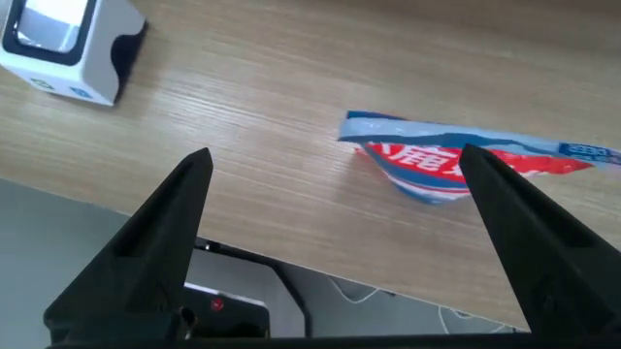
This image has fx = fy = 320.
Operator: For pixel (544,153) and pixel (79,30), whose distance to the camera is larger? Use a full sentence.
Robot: Of pixel (544,153) and pixel (79,30), the one with the larger depth is pixel (79,30).
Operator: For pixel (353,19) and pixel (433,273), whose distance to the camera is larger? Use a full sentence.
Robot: Of pixel (353,19) and pixel (433,273), the one with the larger depth is pixel (353,19).
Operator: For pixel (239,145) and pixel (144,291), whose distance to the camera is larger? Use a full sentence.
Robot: Of pixel (239,145) and pixel (144,291), the one with the larger depth is pixel (239,145).
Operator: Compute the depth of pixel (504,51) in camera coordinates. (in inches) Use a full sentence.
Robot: The estimated depth of pixel (504,51) from the camera is 13.0 inches.
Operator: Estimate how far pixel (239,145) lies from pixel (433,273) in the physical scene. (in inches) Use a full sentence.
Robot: The distance separating pixel (433,273) and pixel (239,145) is roughly 8.9 inches.
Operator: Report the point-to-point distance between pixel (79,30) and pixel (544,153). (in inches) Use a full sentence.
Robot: The distance separating pixel (79,30) and pixel (544,153) is roughly 15.0 inches.
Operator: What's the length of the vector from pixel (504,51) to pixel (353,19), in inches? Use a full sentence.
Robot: The distance from pixel (504,51) to pixel (353,19) is 6.4 inches.
